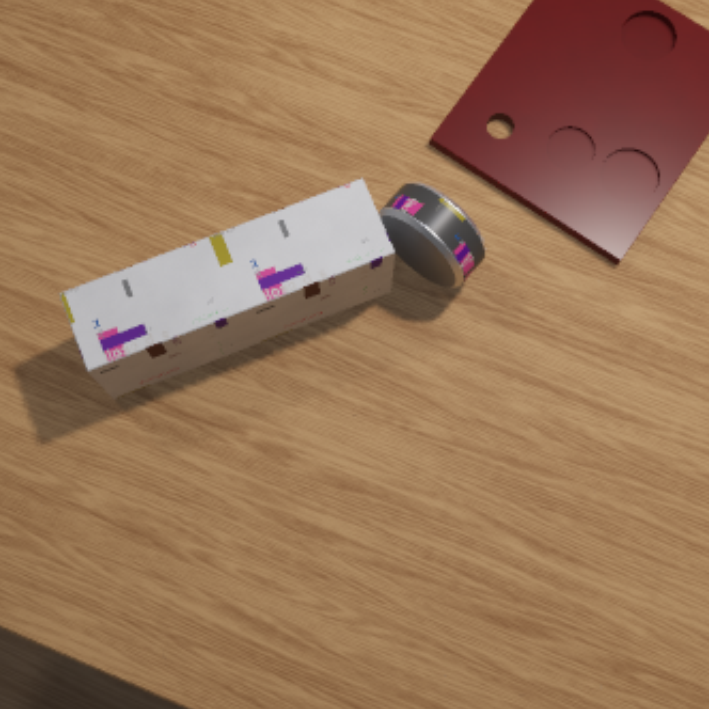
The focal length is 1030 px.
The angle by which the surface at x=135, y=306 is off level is 0 deg.
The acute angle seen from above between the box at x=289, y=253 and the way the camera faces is 67 deg.
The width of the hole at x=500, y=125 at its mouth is 2.3 cm.
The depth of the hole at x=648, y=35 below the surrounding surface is 0.7 cm.
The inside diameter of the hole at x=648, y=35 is 4.7 cm.
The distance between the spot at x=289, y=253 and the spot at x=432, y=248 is 10.7 cm.
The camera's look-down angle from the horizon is 74 deg.
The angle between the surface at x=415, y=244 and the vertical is 0 deg.
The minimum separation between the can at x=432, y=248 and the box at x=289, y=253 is 0.6 cm.
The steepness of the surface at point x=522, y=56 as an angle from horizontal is 0 deg.
